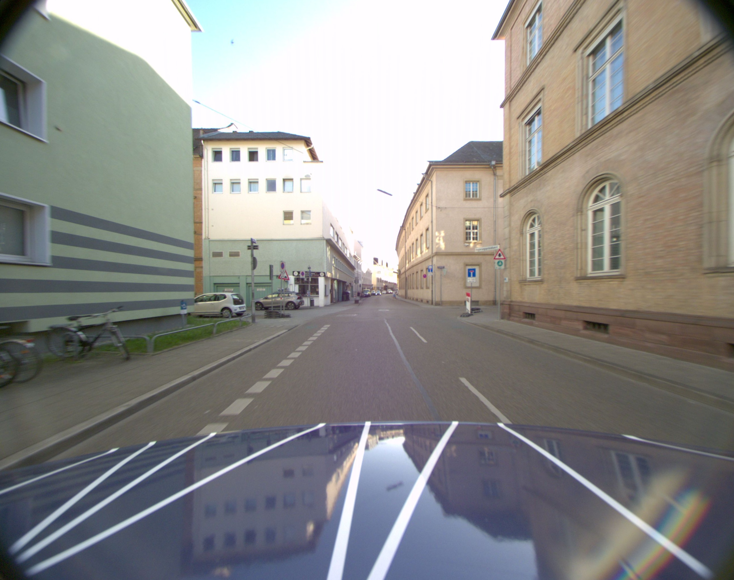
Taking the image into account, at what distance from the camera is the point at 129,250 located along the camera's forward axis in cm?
774

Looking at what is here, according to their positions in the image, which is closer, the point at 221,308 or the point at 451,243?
the point at 221,308

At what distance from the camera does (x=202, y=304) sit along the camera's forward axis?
14654 mm

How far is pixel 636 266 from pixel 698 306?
1457 millimetres

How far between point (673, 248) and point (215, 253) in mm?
28743

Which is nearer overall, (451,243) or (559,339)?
(559,339)

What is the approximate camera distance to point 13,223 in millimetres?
5598

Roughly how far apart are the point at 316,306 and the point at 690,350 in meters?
23.3

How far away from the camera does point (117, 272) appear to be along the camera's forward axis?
24.1 feet

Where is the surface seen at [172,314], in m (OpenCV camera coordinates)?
(-7.14, 0.78, 9.37)

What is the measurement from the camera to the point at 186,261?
1014 cm

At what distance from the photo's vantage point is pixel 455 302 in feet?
79.0

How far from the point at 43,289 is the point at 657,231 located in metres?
13.5

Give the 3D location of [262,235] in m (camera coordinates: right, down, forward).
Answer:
(-9.83, -5.35, 23.99)

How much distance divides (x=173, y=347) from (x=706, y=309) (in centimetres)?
1181

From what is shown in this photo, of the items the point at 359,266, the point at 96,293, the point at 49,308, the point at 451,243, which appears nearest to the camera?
the point at 49,308

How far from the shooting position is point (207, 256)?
940 inches

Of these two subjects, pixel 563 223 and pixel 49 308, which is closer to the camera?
pixel 49 308

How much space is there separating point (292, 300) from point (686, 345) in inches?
773

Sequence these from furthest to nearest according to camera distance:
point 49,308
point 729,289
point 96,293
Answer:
point 96,293, point 49,308, point 729,289

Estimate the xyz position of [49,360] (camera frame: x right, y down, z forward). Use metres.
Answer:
(-6.57, 1.39, 5.32)

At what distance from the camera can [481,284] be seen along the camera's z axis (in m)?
24.1

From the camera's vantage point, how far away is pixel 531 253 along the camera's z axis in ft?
34.9
